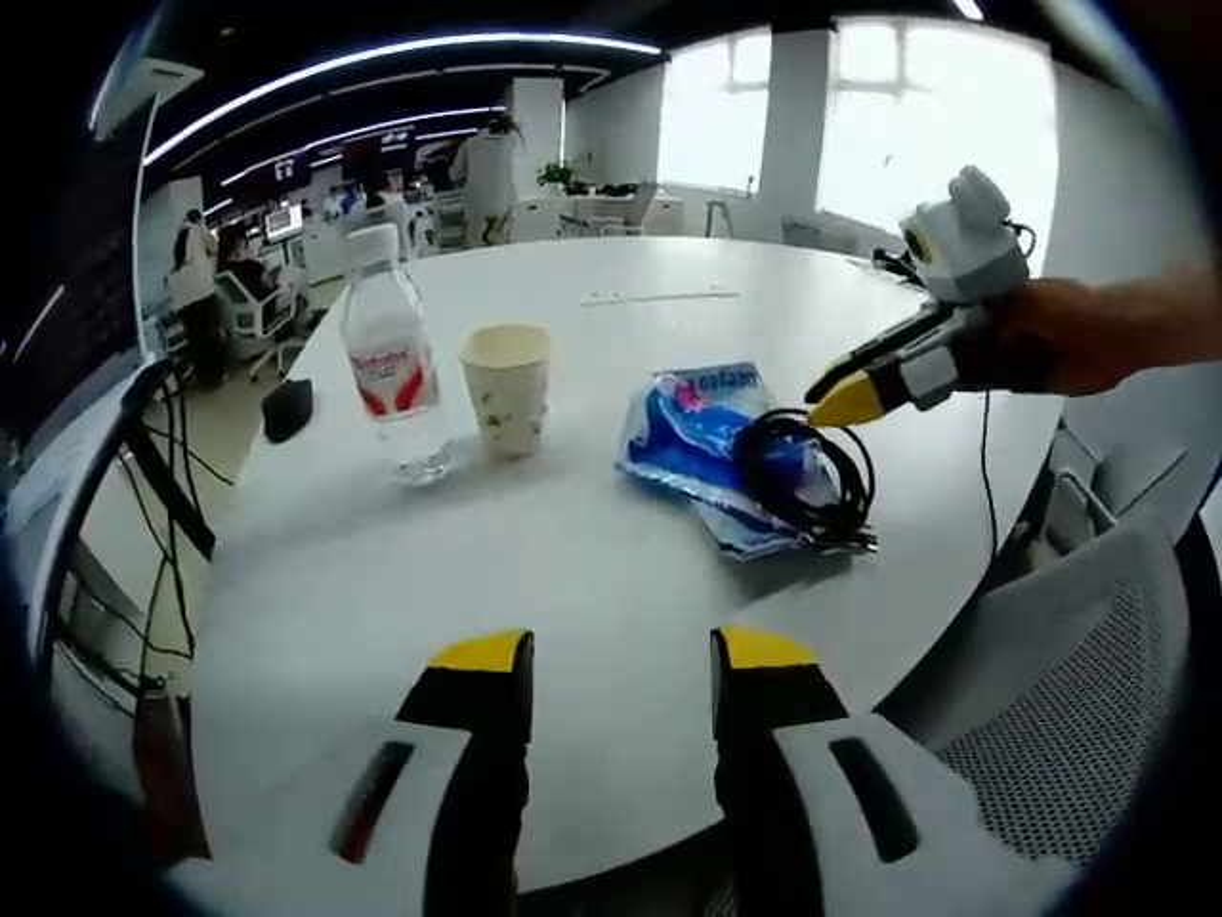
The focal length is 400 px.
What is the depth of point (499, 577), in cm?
21.3
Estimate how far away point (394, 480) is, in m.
0.266
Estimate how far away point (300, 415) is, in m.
0.307
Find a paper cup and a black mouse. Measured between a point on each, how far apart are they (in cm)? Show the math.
Paper cup: at (493, 344), depth ≈ 28.2 cm
Black mouse: at (291, 405), depth ≈ 29.9 cm
Difference across the image ≈ 23.8 cm
Depth difference = 29.9 - 28.2 = 1.7 cm
Straight-line distance = √(difference across the image² + depth difference²) = √(23.8² + 1.7²) = 23.9 cm
